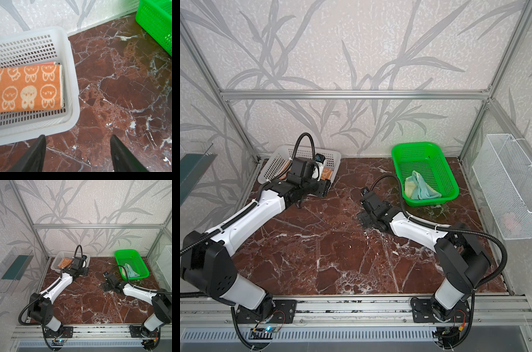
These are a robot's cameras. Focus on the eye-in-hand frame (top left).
Side offset from my fingertips to the folded orange towel at (18,89)?
7 inches left

The folded orange towel at (18,89): still ahead of the fingertips after they advance 5 inches in the direction they face? Yes or no?
yes

Tell me whether the jaws would still fall short of the white basket at (72,83) once pushed 2 inches along their axis. Yes or no?
yes

